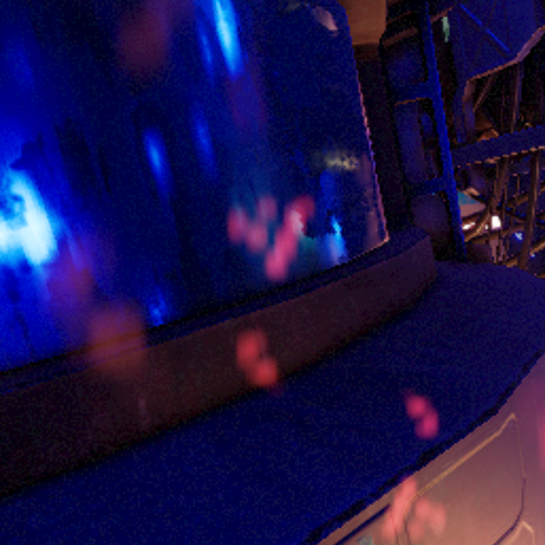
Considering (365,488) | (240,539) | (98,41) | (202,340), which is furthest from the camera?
(98,41)

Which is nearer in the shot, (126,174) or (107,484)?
(107,484)

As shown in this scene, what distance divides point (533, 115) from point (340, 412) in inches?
248

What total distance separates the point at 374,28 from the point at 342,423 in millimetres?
2651

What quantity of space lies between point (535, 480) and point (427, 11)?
125 inches

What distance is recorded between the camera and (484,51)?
6.94 metres

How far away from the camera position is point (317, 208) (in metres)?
2.45

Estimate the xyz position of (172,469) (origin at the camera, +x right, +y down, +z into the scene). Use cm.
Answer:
(-21, 43, 144)

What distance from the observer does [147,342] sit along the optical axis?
162 centimetres

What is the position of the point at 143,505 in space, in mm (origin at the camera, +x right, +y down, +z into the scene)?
(-253, 464, 1317)

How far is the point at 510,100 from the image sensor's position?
22.9ft

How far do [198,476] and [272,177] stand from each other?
1.13m

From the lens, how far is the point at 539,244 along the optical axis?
330 inches

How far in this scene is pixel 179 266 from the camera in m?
1.95

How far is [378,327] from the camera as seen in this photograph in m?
2.29

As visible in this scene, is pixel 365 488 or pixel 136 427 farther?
pixel 136 427

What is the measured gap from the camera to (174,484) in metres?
1.38

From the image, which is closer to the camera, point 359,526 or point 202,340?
point 359,526

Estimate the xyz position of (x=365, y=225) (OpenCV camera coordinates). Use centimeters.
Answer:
(40, -18, 287)

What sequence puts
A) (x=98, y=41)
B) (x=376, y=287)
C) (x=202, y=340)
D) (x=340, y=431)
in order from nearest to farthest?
(x=340, y=431)
(x=202, y=340)
(x=98, y=41)
(x=376, y=287)

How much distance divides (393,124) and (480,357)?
248 centimetres

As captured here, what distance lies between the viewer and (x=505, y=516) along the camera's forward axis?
5.32ft

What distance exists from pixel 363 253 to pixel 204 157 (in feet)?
3.13
